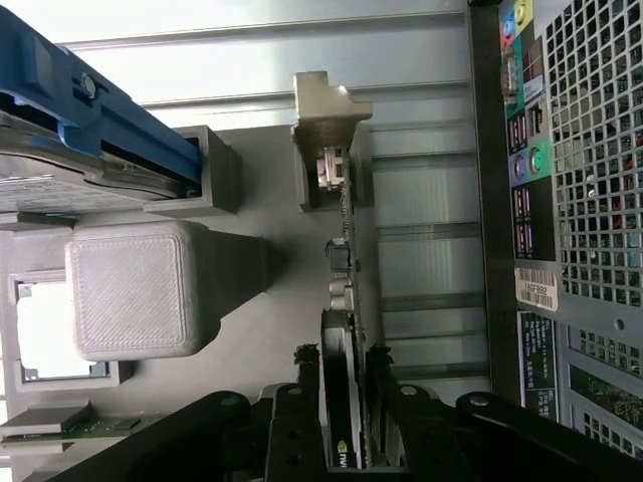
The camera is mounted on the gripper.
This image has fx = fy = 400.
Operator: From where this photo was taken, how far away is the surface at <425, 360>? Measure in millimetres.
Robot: 224 mm
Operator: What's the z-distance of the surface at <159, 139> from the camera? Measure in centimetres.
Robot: 14.2 cm
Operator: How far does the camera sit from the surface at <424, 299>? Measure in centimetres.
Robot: 22.3 cm
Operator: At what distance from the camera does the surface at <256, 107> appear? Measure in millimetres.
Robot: 227 mm
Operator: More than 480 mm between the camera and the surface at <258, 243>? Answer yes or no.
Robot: no
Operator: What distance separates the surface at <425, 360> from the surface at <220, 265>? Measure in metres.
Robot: 0.158 m
